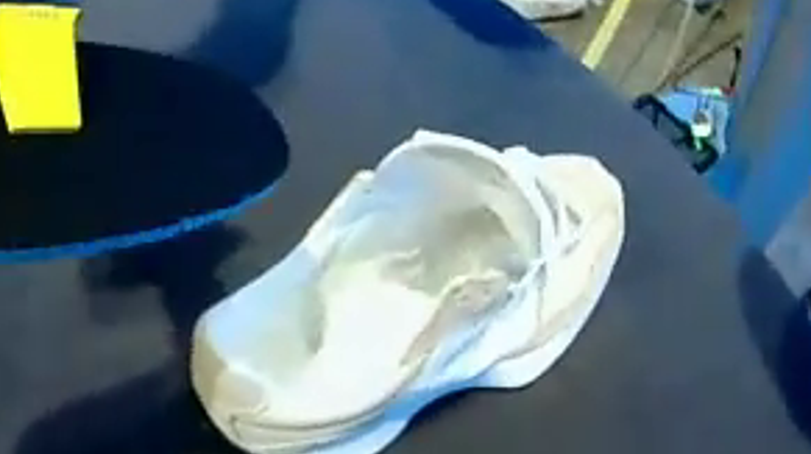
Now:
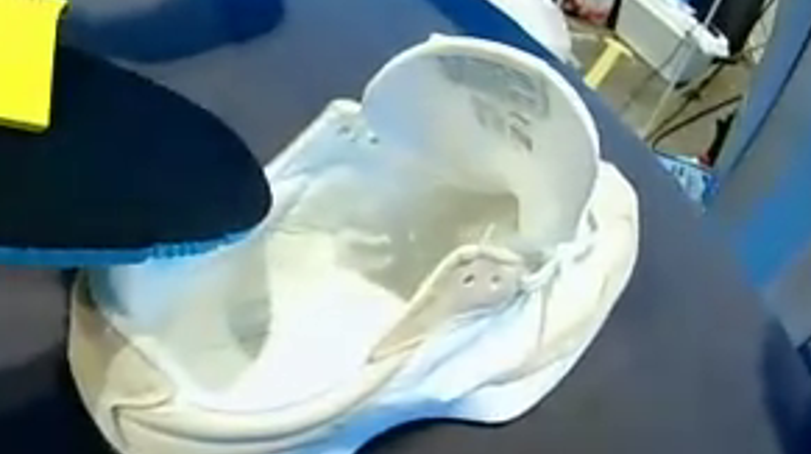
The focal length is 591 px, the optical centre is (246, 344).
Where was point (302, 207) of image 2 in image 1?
[347, 246]
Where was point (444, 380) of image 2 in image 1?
[466, 362]
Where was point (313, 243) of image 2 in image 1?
[359, 268]
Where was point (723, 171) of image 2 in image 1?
[740, 105]
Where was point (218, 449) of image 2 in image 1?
[306, 434]
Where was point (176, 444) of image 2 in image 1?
[275, 434]
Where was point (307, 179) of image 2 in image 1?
[348, 228]
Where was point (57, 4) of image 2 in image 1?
moved
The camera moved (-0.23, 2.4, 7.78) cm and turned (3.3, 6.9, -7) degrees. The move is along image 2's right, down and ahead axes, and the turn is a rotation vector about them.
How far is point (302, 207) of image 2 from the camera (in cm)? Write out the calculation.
Match in image 1: (347, 246)
Lens distortion: small
Corrected for the turn = (347, 246) rotated by (-3.3, -6.9, 7) degrees = (283, 290)
Disparity in y = 290 - 207 = 83 px
Pixels from centre = 290 - 344 = -54 px
Depth = (focal length * move down - pixels from centre * move ahead) / disparity = (591 * 2.4 - (-54) * 7.78) / 83 = (1418.4 - (-420.12)) / 83 = 1838.52 / 83 = 22.2 cm
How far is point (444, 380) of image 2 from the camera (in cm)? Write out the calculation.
Match in image 1: (466, 362)
Lens distortion: too large to triangulate
Depth ~ 20.7 cm
